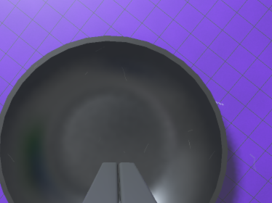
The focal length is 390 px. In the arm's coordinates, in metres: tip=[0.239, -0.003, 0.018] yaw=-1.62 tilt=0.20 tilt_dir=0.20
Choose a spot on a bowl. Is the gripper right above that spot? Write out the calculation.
Bowl: pixel (109, 122)
Spot straight below the gripper: (121, 131)
Offset right in the picture ≈ -0.007 m
Offset up in the picture ≈ 0.005 m
Picture right, in the arm's axes = (cos(yaw), sin(yaw)) = (cos(-1.62), sin(-1.62)) = (-0.049, -0.999)
Picture up, in the arm's axes = (-sin(yaw), cos(yaw)) = (0.999, -0.049)
Move = offset right × picture right + offset up × picture up = -0.007 × (-0.049, -0.999) + 0.005 × (0.999, -0.049) = (0.005, 0.007) m
New position = tip + move = (0.239, -0.003) + (0.005, 0.007) = (0.244, 0.004) m
Distance to move = √(0.005² + 0.007²) = 0.009 m
Lined up (within 0.02 m)? 0.009 < 0.02, so yes
